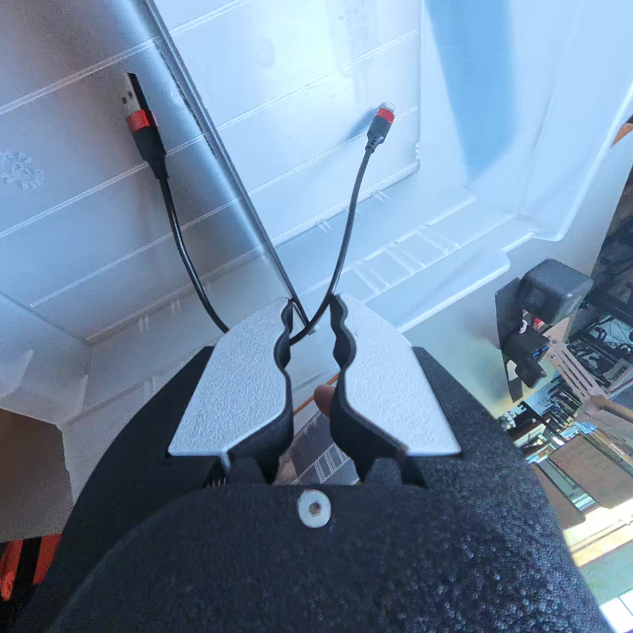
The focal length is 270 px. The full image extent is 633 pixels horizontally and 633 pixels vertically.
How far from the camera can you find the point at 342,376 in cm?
8.3

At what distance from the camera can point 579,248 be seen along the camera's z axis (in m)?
0.405

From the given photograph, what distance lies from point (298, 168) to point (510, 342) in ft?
1.769

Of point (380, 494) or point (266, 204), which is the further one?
point (266, 204)

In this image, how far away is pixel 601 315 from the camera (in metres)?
3.500

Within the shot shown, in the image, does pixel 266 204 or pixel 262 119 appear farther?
pixel 266 204

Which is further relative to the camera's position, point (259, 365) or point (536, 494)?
point (259, 365)

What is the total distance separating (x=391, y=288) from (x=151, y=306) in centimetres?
15.6

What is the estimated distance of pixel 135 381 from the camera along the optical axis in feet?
0.519

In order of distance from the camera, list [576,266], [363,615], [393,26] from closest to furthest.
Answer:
[363,615] → [393,26] → [576,266]

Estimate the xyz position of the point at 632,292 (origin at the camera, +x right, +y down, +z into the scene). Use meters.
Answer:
(3.849, -0.297, 3.340)

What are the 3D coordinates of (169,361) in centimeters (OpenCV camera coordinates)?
(-8.7, 2.7, 16.1)

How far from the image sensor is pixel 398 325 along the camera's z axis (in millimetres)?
138

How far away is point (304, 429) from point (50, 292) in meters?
0.340

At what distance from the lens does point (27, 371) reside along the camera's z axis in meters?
0.135

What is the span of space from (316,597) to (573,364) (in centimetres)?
79.9

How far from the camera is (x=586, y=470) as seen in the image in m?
1.526

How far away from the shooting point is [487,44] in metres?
0.137

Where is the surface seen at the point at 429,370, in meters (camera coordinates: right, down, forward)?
(0.035, 0.017, 0.085)

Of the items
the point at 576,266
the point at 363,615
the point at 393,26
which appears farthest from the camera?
the point at 576,266

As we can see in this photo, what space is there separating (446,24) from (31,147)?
215 mm

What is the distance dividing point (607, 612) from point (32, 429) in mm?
6382

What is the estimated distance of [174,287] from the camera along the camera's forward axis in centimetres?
18.0
